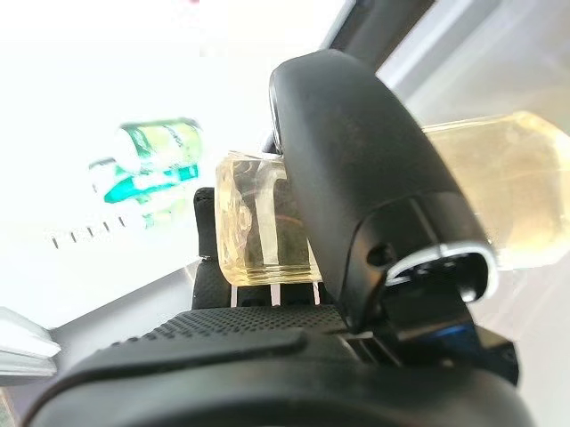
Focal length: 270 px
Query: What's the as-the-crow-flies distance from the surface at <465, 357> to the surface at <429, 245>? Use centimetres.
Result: 2.1 cm
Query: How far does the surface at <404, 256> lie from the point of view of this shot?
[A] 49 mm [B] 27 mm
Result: [A]
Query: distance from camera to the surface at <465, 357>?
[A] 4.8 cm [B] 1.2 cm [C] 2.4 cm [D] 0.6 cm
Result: [A]
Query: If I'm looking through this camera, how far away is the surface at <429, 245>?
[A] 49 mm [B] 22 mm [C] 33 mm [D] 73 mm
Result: [A]
